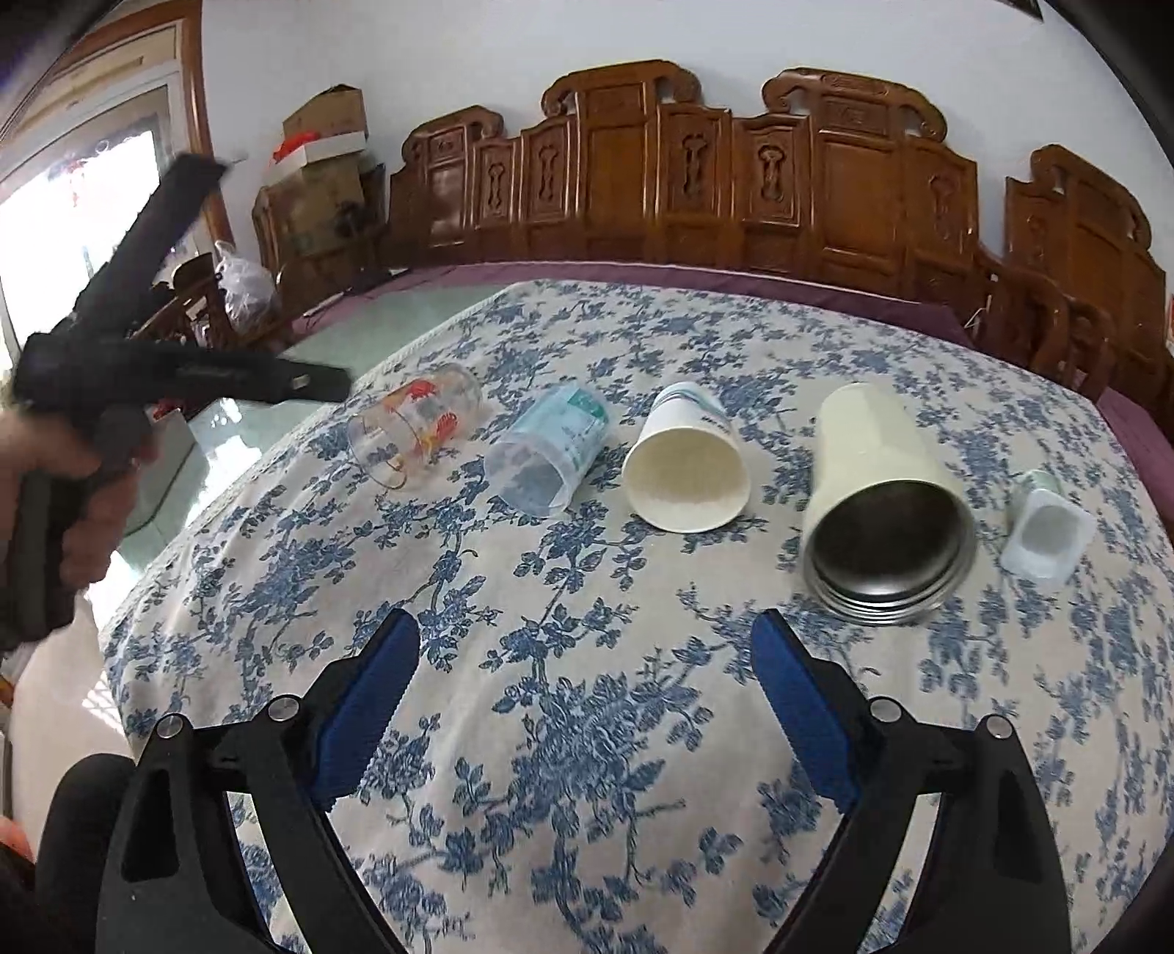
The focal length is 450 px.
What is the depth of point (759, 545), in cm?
24.9
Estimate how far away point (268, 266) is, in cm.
142.5
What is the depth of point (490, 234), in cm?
141.0
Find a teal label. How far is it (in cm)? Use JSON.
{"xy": [585, 401], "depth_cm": 29.1}
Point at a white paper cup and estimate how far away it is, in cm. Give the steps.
Position in the image: (688, 464)
Opposite edges: (622, 483), (736, 441)
Span in pixels = √((736 - 622)² + (483 - 441)²) = 121 px
Physical span ≈ 6.8 cm
Depth = focal length × physical span / span in pixels = 450 × 6.8 / 121 = 25.3 cm
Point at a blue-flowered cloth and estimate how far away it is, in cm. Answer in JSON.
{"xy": [587, 734], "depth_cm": 18.0}
